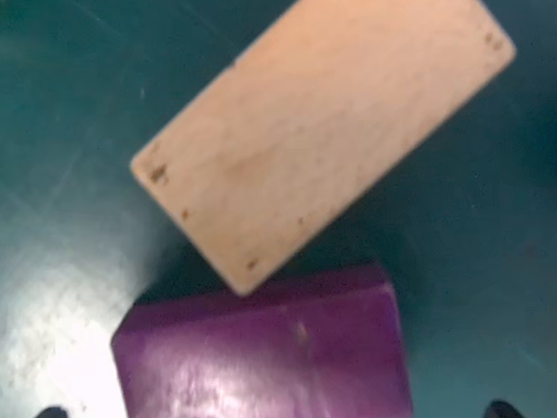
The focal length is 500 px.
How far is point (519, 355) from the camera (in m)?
0.11
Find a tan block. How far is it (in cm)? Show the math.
Pixel: (384, 48)
Opposite edges: (263, 34), (386, 172)
Size in the image = √((386 - 263)² + (172 - 34)²) = 185 px
Physical size ≈ 2.8 cm
Depth = focal length × physical size / size in the image = 500 × 2.8 / 185 = 7.6 cm
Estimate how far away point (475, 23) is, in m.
0.07
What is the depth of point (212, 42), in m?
0.11
